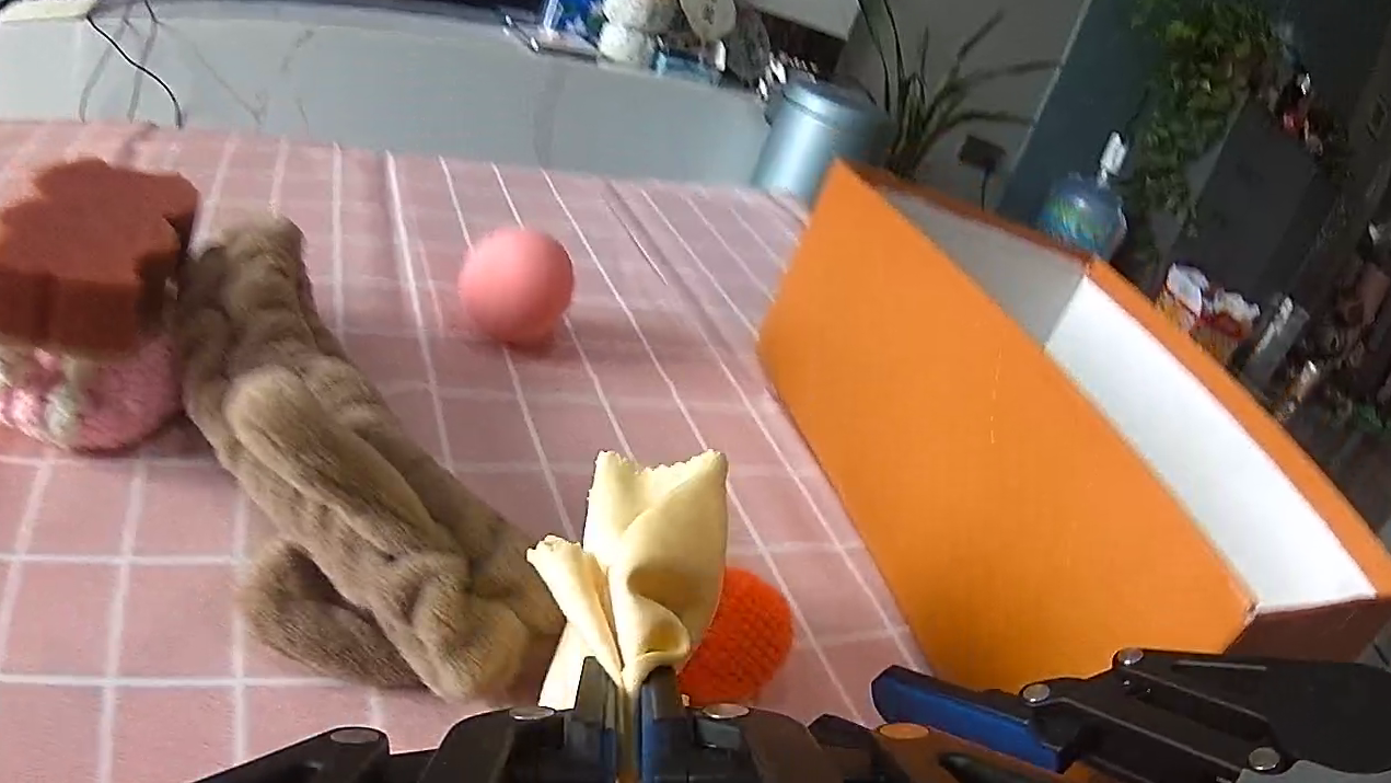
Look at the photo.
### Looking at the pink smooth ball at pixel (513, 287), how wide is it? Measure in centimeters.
About 5.2cm

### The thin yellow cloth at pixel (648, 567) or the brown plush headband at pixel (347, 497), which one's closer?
The thin yellow cloth

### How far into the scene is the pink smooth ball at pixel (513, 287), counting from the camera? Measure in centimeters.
About 34.5cm

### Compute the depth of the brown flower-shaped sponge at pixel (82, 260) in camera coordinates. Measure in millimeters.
About 213mm

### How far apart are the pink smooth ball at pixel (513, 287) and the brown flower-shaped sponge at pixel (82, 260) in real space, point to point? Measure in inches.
About 7.2in

